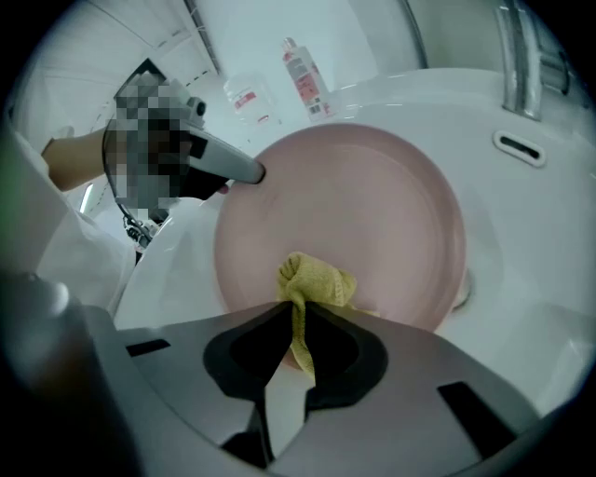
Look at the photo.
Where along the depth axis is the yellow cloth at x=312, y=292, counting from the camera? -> Approximately 10.9cm.
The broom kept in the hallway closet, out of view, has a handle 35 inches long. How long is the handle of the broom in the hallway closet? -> The broom's handle is 35 inches long.
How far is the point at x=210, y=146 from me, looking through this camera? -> It's roughly 10.2cm from the lens.
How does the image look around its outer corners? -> The corners are dark, as in a view through a wide fisheye lens.
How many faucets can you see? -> I can see one faucet, at the upper right.
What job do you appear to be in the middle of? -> I appear to be wiping or washing a round pink pan in a sink.
